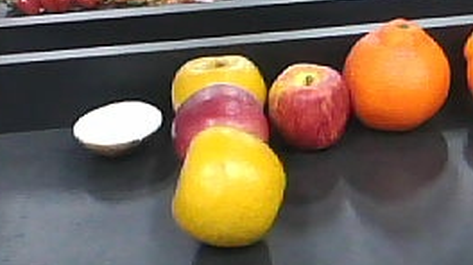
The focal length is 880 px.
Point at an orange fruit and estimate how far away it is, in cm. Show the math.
Position in the image: (398, 72)
Endpoints: (373, 30), (420, 125)
Size in pixels = √((420 − 373)² + (125 − 30)²) = 106 px
True size ≈ 9.0 cm
Distance = focal length × true size ÷ size in pixels = 880 × 9.0 ÷ 106 = 74.7 cm
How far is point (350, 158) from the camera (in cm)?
73.1
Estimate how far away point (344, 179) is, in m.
0.699
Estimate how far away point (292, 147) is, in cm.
75.1
